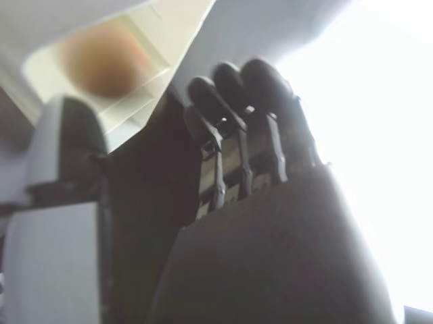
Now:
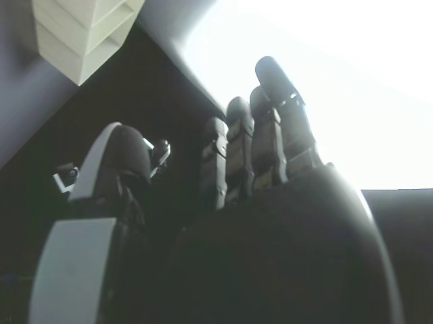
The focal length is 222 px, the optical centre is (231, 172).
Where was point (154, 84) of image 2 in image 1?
[187, 152]
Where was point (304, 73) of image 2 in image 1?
[366, 166]
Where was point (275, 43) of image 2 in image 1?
[329, 128]
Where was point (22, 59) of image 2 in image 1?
[17, 145]
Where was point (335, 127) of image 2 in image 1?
[407, 233]
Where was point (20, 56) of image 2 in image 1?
[13, 144]
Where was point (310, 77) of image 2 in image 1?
[375, 171]
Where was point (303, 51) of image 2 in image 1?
[367, 141]
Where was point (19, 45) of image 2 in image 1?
[7, 135]
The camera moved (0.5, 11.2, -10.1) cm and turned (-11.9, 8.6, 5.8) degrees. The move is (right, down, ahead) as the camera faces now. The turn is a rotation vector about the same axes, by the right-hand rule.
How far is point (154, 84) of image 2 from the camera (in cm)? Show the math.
Same point in image 1: (187, 152)
Lens distortion: small
Without the rotation = (187, 152) rotated by (11.9, -8.6, -5.8) degrees = (144, 109)
Parallax in y = 109 - 84 = 25 px
Pixels from centre = 109 - 172 = -63 px
Depth = (focal length · move down - pixels from centre · move ahead) / parallax = (222 · 11.2 - (-63) · (-10.1)) / 25 = (2486.4 - 636.3) / 25 = 1850.1 / 25 = 74.0 cm
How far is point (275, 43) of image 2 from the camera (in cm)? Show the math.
Same point in image 1: (329, 128)
Lens distortion: small
Without the rotation = (329, 128) rotated by (11.9, -8.6, -5.8) degrees = (289, 73)
Parallax in y = 73 - 43 = 30 px
Pixels from centre = 73 - 172 = -99 px
Depth = (focal length · move down - pixels from centre · move ahead) / parallax = (222 · 11.2 - (-99) · (-10.1)) / 30 = (2486.4 - 999.9) / 30 = 1486.5 / 30 = 49.5 cm
